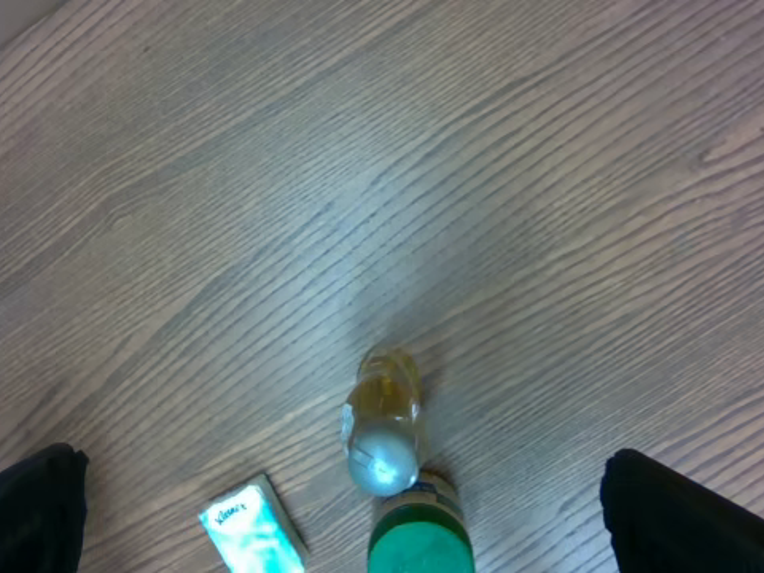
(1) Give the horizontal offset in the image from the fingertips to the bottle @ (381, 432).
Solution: 1cm to the right.
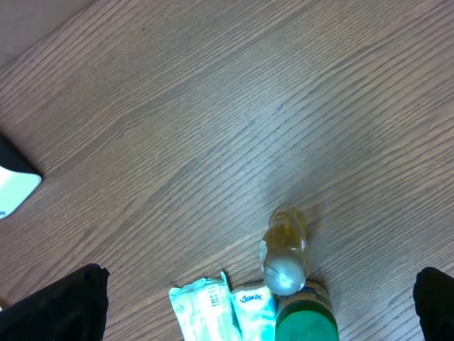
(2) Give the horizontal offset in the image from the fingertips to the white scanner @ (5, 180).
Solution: 32cm to the left.
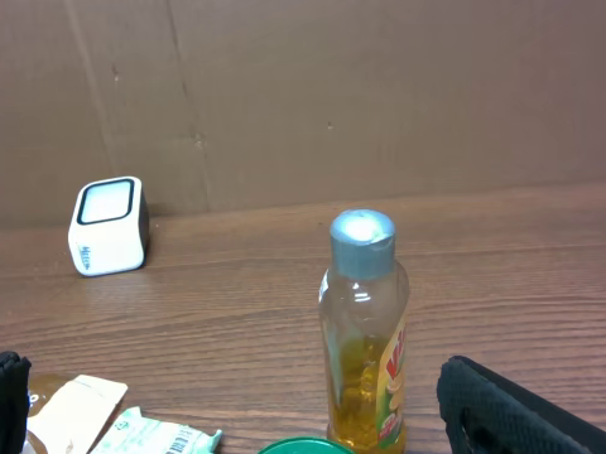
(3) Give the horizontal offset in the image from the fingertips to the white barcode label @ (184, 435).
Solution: 4cm to the left.
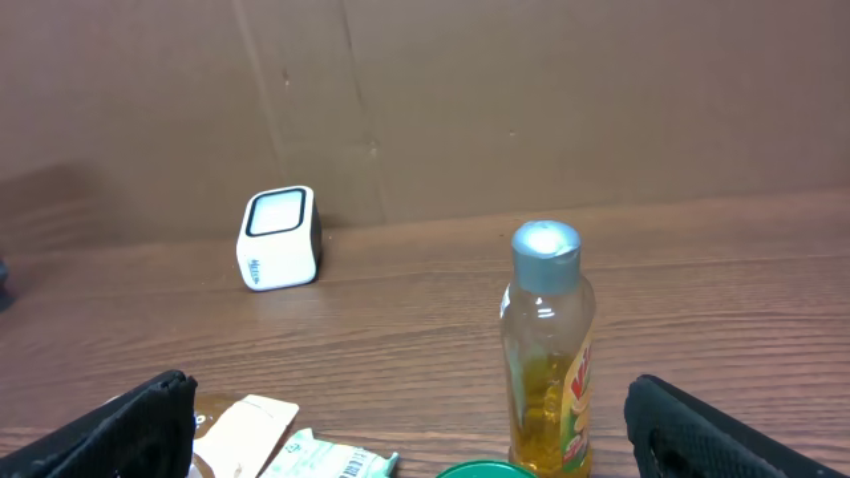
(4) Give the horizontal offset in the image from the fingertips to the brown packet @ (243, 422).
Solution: 13cm to the left.
